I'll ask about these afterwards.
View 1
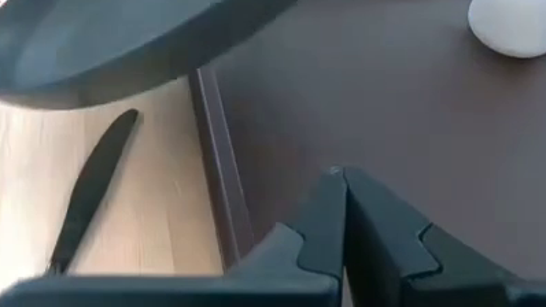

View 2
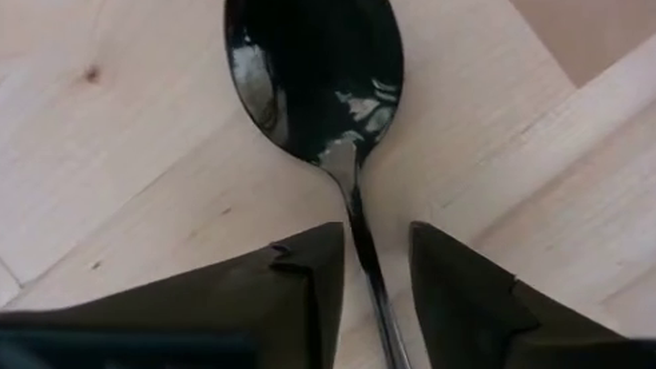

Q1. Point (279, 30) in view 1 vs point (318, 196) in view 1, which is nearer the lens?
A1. point (318, 196) in view 1

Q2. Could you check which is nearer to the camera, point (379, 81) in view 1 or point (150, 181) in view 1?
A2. point (150, 181) in view 1

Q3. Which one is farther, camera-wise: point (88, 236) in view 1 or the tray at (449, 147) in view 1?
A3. tray at (449, 147) in view 1

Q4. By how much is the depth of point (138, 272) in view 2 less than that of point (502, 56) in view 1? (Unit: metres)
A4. 0.277

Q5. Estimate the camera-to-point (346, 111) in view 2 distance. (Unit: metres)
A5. 0.088

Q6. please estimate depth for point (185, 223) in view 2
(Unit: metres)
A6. 0.102

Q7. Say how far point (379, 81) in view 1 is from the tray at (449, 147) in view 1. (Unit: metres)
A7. 0.078

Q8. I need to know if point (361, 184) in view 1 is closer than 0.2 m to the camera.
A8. yep

